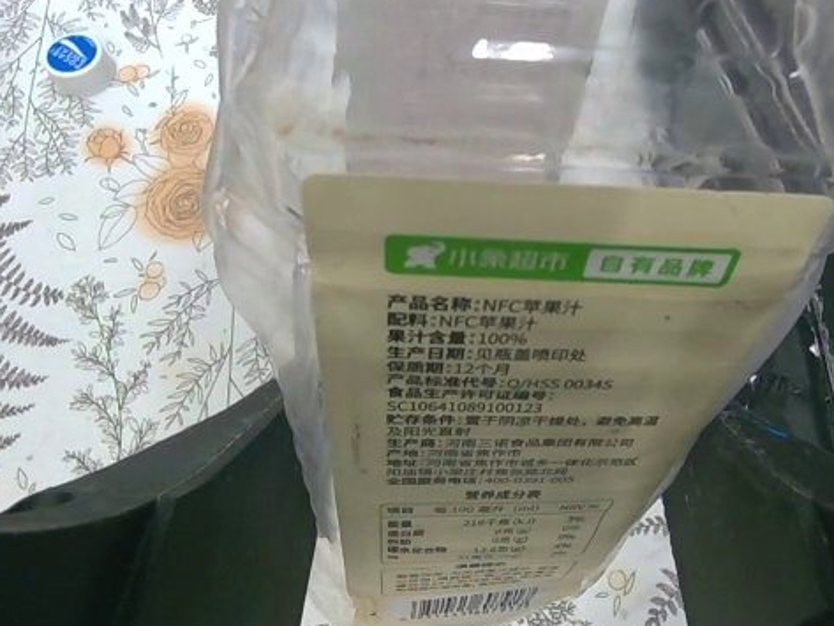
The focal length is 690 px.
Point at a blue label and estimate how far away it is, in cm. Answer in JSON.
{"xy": [74, 50], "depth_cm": 35.0}
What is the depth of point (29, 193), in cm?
33.2
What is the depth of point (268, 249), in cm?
8.1
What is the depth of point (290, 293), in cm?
8.2
